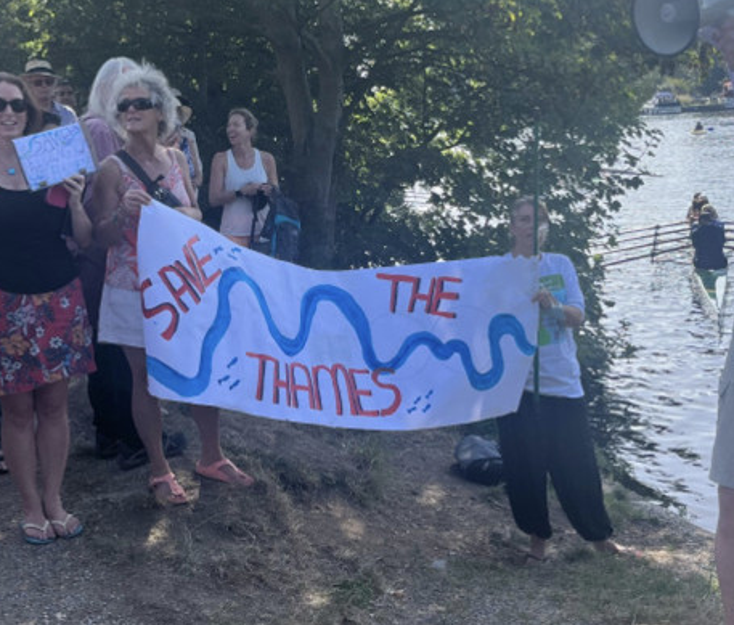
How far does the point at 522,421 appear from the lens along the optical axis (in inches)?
269

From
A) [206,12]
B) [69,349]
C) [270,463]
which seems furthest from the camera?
[206,12]

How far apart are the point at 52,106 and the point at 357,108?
7.49 m

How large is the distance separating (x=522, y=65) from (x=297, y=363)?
25.8 ft

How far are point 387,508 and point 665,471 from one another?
6.65m

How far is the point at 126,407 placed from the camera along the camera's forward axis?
6840 mm

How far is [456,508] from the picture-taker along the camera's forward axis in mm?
8796

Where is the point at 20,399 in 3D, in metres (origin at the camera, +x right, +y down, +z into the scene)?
(-1.62, 0.41, 5.40)

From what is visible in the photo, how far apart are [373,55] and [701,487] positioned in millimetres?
6077

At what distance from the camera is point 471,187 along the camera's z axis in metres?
14.1

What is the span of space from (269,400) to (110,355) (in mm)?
1337

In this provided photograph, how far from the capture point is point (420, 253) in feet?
45.9

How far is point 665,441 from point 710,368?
4.77 meters

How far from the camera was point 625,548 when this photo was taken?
810 cm

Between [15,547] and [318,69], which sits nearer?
[15,547]

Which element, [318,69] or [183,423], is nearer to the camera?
[183,423]

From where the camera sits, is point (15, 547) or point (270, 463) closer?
point (15, 547)

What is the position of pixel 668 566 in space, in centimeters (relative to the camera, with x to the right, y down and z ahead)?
(196, 165, 784)

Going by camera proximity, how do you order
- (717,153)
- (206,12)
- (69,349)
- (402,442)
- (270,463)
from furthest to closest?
1. (717,153)
2. (206,12)
3. (402,442)
4. (270,463)
5. (69,349)

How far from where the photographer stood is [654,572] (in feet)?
23.4

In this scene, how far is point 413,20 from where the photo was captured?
13396 millimetres

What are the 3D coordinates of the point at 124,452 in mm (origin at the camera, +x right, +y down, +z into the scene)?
(-1419, 818, 6825)

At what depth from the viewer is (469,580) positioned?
661 cm
